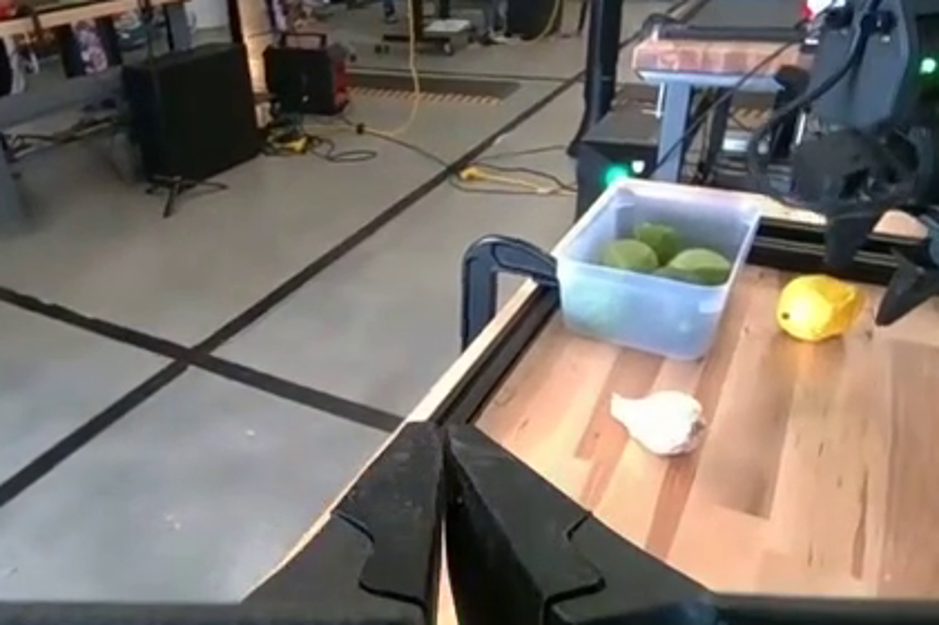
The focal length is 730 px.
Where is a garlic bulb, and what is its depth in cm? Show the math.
Location: (659, 418)
Edges: (621, 422), (703, 422)
Span in the image = 703 - 621 = 82 px
Physical span ~ 5.2 cm
Distance from the camera = focal length * physical span / span in the image = 730 * 5.2 / 82 = 46.3 cm
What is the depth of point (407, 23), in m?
5.725
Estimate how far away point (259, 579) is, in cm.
145.5
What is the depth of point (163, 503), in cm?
166.3
